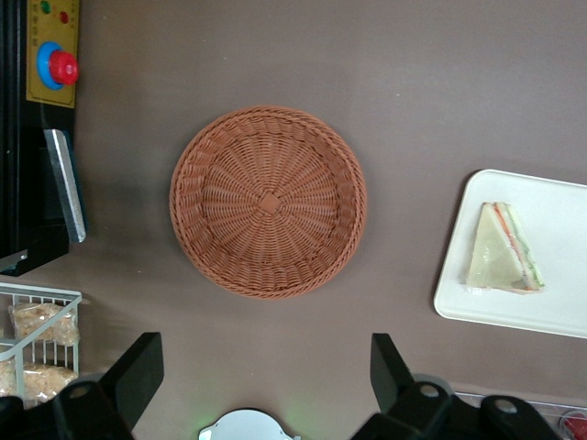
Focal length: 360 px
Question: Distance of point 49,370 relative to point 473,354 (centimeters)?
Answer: roughly 76.2 centimeters

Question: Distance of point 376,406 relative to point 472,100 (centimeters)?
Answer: roughly 57.0 centimeters

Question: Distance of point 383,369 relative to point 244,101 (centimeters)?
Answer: roughly 49.6 centimeters

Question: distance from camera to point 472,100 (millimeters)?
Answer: roughly 542 millimeters

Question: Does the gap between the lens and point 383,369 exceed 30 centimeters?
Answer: no

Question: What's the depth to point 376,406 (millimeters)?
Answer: roughly 680 millimeters

